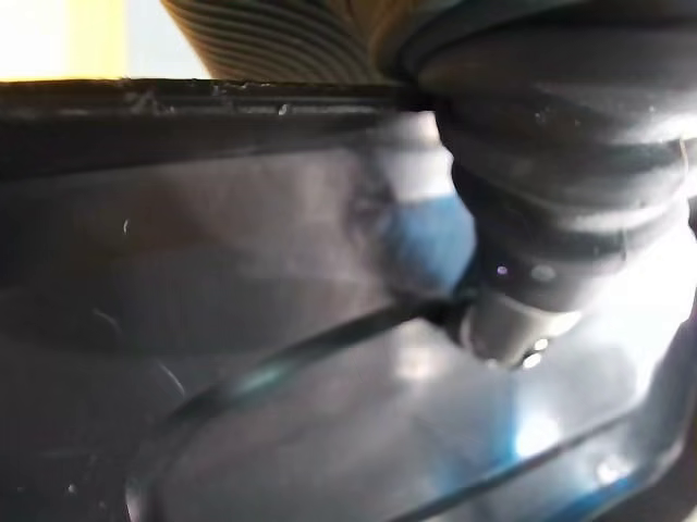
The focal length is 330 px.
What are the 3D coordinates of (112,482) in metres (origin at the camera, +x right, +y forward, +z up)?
(-0.053, 0.072, -0.046)

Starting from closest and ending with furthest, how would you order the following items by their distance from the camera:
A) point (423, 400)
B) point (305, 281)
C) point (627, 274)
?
point (627, 274) < point (305, 281) < point (423, 400)

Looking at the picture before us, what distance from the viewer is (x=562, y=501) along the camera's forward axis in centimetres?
13.7

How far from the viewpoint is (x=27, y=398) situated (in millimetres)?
62

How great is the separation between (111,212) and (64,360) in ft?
0.099

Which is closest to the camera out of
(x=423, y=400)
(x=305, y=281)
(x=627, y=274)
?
(x=627, y=274)

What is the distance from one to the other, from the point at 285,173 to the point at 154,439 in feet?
0.214

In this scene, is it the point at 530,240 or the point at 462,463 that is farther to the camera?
the point at 462,463

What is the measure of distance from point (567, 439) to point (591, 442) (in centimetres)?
1.6

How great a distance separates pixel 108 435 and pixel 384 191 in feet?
0.261

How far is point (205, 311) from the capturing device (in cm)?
7.0

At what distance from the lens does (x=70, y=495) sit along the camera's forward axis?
0.069 meters

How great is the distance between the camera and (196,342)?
0.071 m

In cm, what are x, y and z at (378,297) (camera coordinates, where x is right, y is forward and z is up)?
(0.6, 8.6, -0.7)

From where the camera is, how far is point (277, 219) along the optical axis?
0.231 feet

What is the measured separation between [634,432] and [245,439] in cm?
16.6

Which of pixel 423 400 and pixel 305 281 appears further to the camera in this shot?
pixel 423 400

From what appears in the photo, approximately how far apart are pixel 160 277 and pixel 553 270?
7.4 cm

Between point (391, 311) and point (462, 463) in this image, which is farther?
point (462, 463)

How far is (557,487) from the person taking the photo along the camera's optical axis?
135 millimetres

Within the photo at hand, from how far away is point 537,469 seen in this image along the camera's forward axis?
0.130 meters

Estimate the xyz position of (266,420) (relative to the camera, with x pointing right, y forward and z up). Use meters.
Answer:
(-0.023, 0.083, -0.037)

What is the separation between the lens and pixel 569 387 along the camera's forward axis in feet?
0.402
